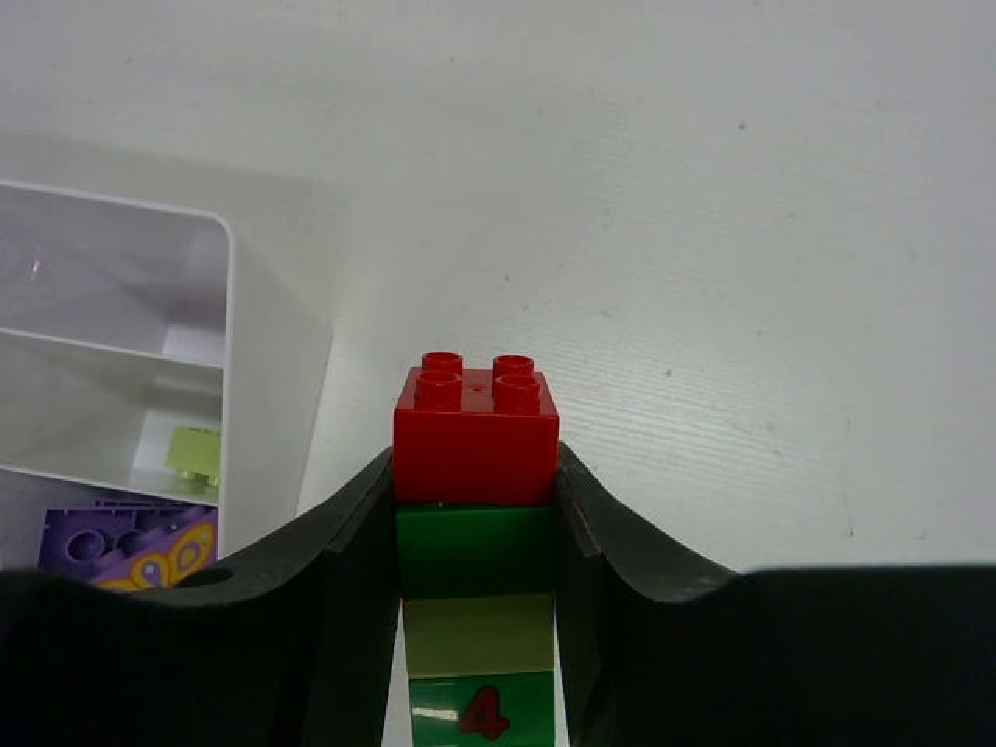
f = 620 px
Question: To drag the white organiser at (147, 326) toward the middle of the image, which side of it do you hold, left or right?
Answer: right

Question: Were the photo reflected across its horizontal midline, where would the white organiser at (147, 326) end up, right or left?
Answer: left

